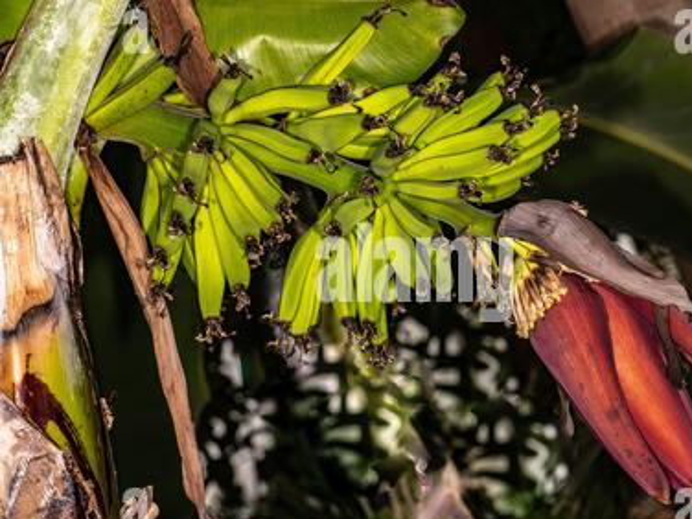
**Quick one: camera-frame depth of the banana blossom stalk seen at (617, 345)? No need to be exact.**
Around 1.7 m

